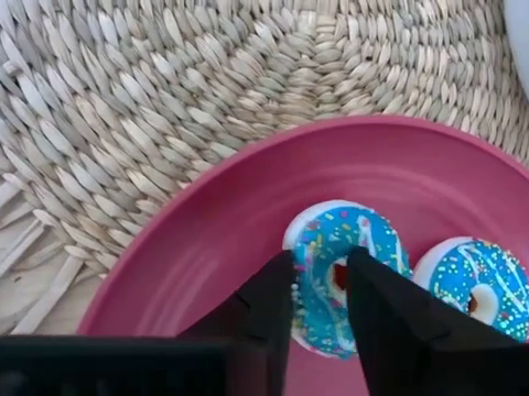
Would you be wrong to say the blue sprinkled donut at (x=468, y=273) is in neither the centre nor the right of the picture? Return JSON.
=> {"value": "yes"}
Suppose the planner flips the frame vertically. Which side, left or right, holds the blue sprinkled donut? Return JSON.
=> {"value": "right"}
